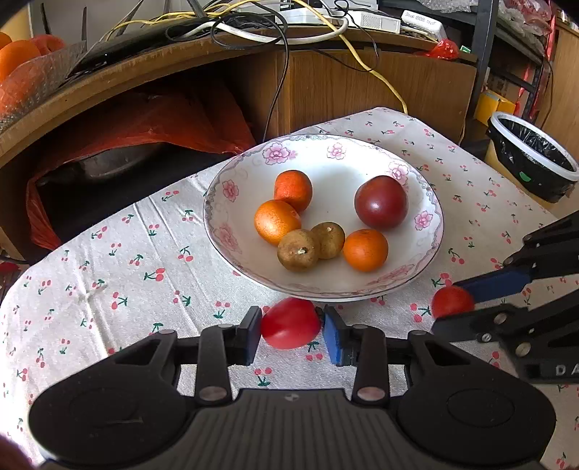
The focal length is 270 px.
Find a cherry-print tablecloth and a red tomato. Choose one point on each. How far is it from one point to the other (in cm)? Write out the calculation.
Cherry-print tablecloth: pixel (126, 253), depth ≈ 19.6 cm
Red tomato: pixel (290, 322), depth ≈ 13.7 cm
Gap across the image ≈ 14.2 cm
Depth gap = 19.6 - 13.7 = 5.9 cm
Straight-line distance = √(gap across the image² + depth gap²) = √(14.2² + 5.9²) = 15.4 cm
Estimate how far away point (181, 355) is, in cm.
8.9
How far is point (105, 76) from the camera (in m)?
0.159
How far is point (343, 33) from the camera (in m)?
0.250
